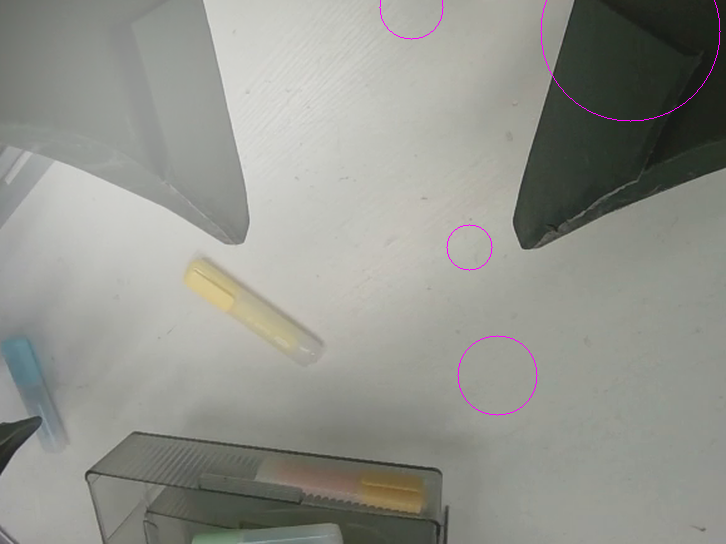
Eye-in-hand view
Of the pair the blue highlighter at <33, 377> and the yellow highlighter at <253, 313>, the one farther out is the blue highlighter.
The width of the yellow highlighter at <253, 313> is 2.4 cm.
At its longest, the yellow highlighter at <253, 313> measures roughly 11.8 cm.
